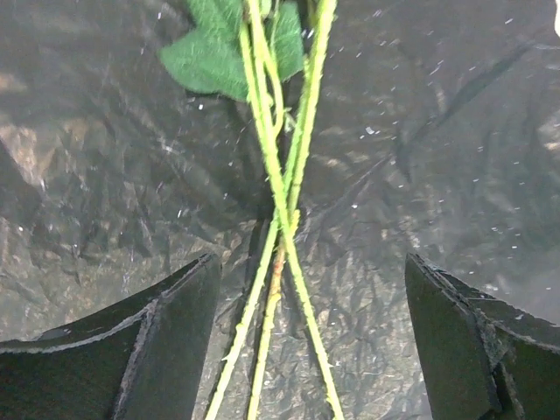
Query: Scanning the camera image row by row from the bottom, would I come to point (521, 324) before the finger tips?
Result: Yes.
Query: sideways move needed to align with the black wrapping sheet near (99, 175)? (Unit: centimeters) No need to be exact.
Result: Best guess: 10 centimetres left.
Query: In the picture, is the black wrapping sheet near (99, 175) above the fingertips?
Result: Yes.
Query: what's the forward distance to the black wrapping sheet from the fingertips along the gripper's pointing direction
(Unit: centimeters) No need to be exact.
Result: The black wrapping sheet: 5 centimetres.
